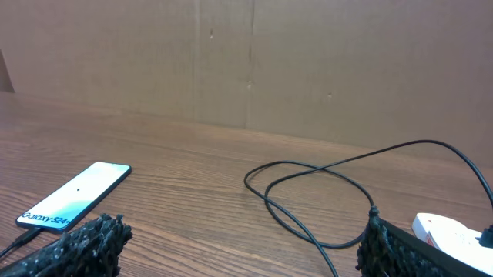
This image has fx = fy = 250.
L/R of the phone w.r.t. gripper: Left.
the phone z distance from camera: 348mm.
